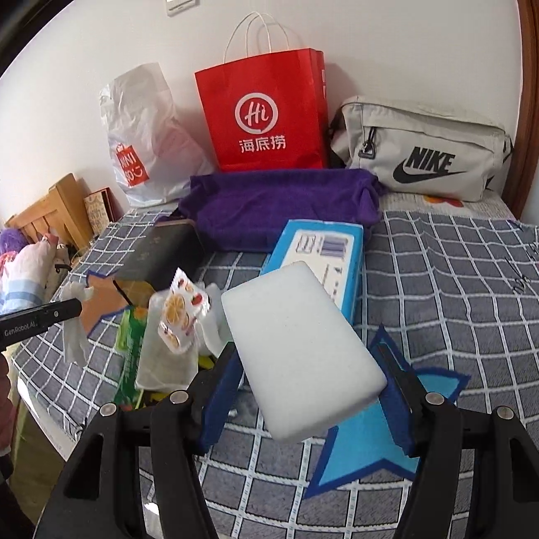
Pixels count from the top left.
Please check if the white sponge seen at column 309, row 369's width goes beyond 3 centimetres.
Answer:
yep
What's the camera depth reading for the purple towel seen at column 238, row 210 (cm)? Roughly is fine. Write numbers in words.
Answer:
forty-two centimetres
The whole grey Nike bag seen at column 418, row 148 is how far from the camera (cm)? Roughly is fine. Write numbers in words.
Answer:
thirty-seven centimetres
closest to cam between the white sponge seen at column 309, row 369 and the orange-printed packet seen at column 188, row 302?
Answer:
the white sponge
